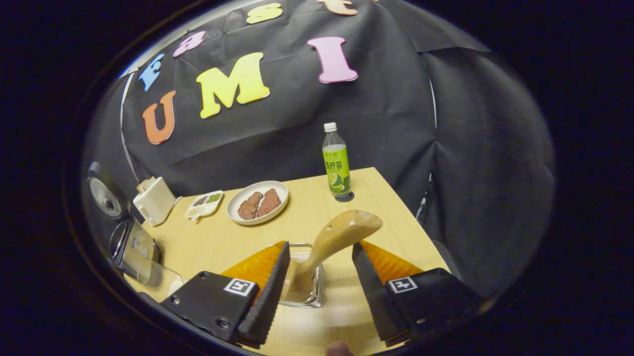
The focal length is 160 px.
[request] Which has more distance from the camera: point [244, 81] or point [419, 175]?
[reply] Point [419, 175].
[request] Which has more distance from the camera: point [293, 192] or point [408, 131]?
[reply] Point [408, 131].
[request] Tell me if point [253, 100] is beyond 0.2 m from the camera.
[reply] Yes.
[request] At what distance from the camera does point [310, 165] appear?
[reply] 0.706 m.
[request] Point [206, 151] — depth?
[reply] 0.608 m.
[request] How far is point [293, 192] from point [310, 165]?
[reply] 0.250 m.
[request] Measure the straight-line distance from point [253, 100] to point [244, 81].
[reply] 0.119 m.
